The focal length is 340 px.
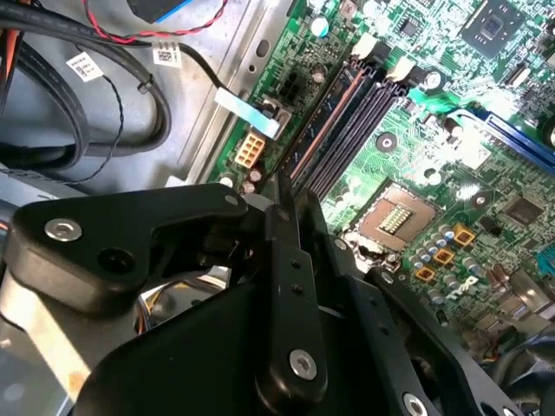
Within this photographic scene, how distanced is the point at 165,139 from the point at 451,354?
182 millimetres

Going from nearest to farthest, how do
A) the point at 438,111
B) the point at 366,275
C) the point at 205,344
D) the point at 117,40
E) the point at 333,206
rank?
the point at 205,344, the point at 366,275, the point at 117,40, the point at 438,111, the point at 333,206

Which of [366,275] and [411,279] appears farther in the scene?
[411,279]

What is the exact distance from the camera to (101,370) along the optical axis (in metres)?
0.05

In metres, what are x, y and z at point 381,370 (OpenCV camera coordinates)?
(0.021, 0.032, 0.068)

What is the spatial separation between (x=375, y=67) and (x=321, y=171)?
0.208 ft

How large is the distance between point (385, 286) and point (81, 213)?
0.09 meters

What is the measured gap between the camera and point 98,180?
22.9cm

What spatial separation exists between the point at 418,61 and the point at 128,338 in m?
0.18

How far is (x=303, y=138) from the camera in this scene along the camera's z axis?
0.18 metres

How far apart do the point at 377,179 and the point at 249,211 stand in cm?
11.8

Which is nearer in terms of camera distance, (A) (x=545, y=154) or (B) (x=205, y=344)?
(B) (x=205, y=344)

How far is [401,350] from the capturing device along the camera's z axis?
0.252 ft

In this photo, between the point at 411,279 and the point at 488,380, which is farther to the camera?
the point at 411,279

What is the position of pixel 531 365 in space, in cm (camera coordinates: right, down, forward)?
(15.3, 9.5, 20.4)

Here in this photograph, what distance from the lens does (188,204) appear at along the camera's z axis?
3.81 inches

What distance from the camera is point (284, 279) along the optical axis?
83 millimetres

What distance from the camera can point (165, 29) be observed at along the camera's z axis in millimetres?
176

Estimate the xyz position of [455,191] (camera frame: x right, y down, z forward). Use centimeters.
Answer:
(11.2, -1.0, 21.3)

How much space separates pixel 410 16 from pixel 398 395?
168mm

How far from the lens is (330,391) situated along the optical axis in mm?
66

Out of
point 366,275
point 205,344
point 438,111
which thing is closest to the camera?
point 205,344

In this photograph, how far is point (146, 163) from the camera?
0.22 metres
